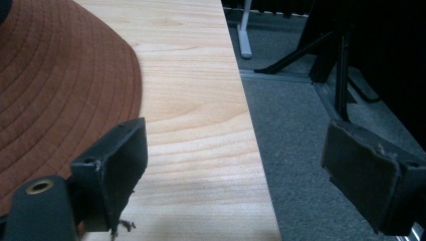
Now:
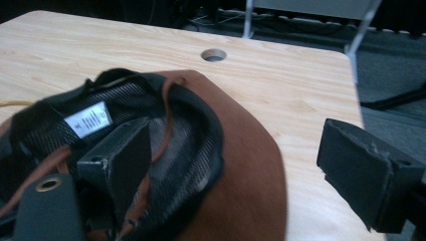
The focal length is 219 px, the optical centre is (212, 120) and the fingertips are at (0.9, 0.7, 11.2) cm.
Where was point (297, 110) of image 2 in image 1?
[162, 25]
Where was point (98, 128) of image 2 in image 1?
out of view
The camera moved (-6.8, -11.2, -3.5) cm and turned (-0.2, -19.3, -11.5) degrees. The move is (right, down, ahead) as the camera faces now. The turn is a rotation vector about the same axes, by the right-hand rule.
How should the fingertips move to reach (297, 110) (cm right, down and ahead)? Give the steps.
Same point in image 1: (162, 25)
Lens distortion: small
With the camera's turn undone = (162, 25) rotated by (0.2, 19.3, 11.5) degrees = (256, 24)
Shift in y = 24 − 110 = -86 px
Pixels from centre = 24 − 120 = -96 px
Depth = (focal length × move down − pixels from centre × move ahead) / shift = (219 × (-11.2) − (-96) × (-3.5)) / (-86) = (-2452.8 − 336) / (-86) = -2788.8 / (-86) = 32.4 cm
Right of the camera = (x − centre x) × depth / focal length = (297 − 212) × 32.4 / 219 = 12.6 cm
Down from the camera = (y − centre y) × depth / focal length = (110 − 120) × 32.4 / 219 = -1.5 cm
Offset = (right, down, depth) − fingertips = (12.6, -1.5, 32.4) − (0.9, 0.7, 11.2) = (11.7, -2.2, 21.2) cm
Between the fingers? no
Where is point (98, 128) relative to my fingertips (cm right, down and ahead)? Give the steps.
Same point in image 1: out of view, so can't triangulate
Depth by eye ≈ 23.6 cm
Right of the camera = (x − centre x) × depth / focal length = (98 − 212) × 23.6 / 219 = -12.3 cm
Down from the camera = (y − centre y) × depth / focal length = (128 − 120) × 23.6 / 219 = 0.9 cm
Offset = (right, down, depth) − fingertips = (-12.3, 0.9, 23.6) − (0.9, 0.7, 11.2) = (-13.2, 0.2, 12.4) cm
Between the fingers? no
